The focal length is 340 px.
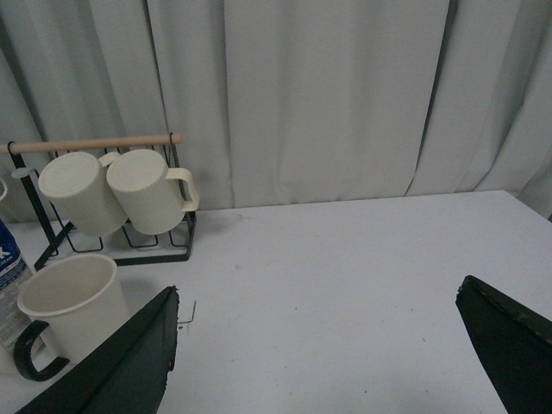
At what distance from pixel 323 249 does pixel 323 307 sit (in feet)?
0.405

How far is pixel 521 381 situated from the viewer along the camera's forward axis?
78mm

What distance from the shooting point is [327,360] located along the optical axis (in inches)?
14.64

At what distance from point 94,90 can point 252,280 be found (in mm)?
362

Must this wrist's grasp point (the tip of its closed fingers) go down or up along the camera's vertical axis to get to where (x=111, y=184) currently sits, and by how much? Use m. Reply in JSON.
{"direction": "up", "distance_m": 0.056}

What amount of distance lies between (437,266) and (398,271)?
6.2cm

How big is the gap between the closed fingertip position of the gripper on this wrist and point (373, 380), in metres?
0.306

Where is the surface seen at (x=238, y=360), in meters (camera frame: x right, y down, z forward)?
(-0.041, 0.164, 0.374)

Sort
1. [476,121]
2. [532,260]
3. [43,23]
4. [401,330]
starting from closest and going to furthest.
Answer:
[401,330]
[43,23]
[532,260]
[476,121]

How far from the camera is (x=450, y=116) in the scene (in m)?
0.569

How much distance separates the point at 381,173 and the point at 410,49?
21.6 centimetres

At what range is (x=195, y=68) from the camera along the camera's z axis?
19.30 inches

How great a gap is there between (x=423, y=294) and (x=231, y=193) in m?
0.359

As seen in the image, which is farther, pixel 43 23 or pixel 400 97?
pixel 400 97

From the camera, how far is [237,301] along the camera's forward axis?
0.453 meters

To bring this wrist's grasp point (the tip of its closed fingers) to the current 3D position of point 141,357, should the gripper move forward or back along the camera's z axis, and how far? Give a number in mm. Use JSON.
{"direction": "back", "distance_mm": 24}

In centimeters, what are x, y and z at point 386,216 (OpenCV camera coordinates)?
(20.2, 1.0, 62.7)

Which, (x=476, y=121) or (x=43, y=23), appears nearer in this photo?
(x=43, y=23)

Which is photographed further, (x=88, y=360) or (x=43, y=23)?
(x=43, y=23)

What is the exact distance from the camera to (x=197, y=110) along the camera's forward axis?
527mm

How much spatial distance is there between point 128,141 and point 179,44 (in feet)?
0.501

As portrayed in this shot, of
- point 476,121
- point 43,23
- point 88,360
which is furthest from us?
point 476,121

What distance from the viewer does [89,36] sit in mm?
459

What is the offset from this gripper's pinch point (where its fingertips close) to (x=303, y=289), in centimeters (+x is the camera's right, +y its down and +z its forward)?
(2.9, 8.5, 37.0)

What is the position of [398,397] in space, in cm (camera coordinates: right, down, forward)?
(12.0, 18.3, 33.4)

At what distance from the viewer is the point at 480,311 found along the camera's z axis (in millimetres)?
91

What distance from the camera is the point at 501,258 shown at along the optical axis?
522 millimetres
